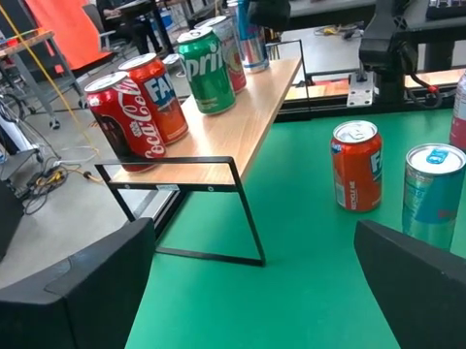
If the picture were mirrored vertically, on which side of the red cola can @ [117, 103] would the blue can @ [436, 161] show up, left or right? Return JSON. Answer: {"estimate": "right"}
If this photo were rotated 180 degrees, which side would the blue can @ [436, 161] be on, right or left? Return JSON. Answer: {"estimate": "left"}
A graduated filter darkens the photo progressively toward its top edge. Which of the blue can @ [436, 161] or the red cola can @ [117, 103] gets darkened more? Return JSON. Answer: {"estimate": "the red cola can"}
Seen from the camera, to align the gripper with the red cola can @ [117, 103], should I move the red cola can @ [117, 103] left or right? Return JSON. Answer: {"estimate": "right"}
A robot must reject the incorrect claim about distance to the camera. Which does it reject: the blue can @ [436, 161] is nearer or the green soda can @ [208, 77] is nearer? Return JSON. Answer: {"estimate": "the green soda can is nearer"}
